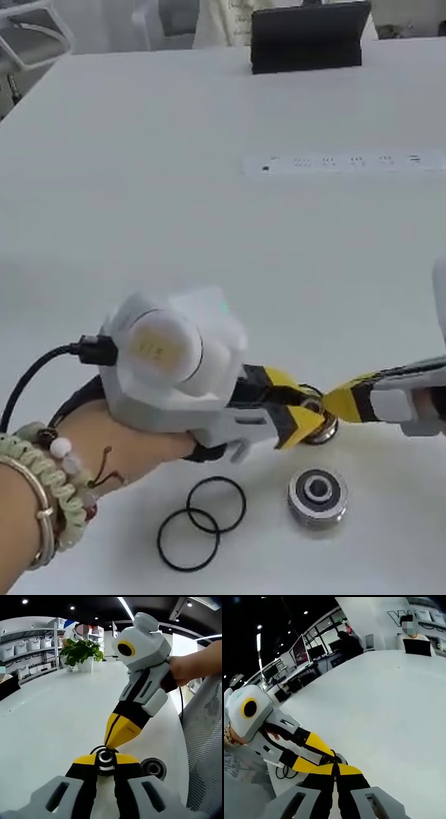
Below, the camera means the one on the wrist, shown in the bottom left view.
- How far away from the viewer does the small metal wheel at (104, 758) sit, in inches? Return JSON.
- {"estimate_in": 4.9}
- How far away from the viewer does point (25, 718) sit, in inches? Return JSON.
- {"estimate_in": 8.4}
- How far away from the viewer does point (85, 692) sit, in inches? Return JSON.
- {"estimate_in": 14.2}
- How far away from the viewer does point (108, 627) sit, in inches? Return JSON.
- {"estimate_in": 168.5}
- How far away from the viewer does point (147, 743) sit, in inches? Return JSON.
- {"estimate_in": 6.3}
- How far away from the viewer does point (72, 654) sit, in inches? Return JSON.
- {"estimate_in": 24.8}
